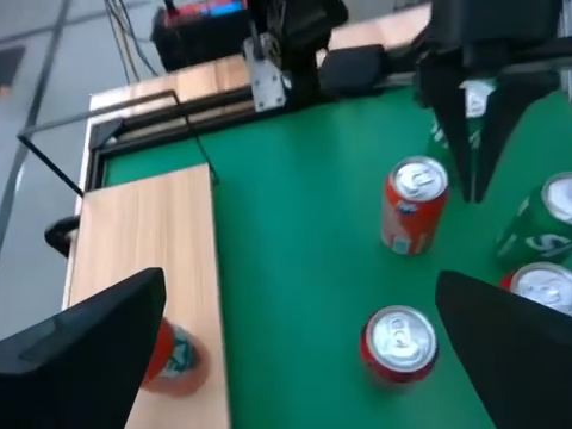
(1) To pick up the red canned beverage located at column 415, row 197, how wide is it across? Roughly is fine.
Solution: 0.06 m
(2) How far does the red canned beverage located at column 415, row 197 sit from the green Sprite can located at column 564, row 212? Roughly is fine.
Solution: 0.13 m
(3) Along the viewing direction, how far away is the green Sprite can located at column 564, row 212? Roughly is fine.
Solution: 0.34 m
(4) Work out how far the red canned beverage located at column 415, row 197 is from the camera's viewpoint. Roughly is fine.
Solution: 0.38 m
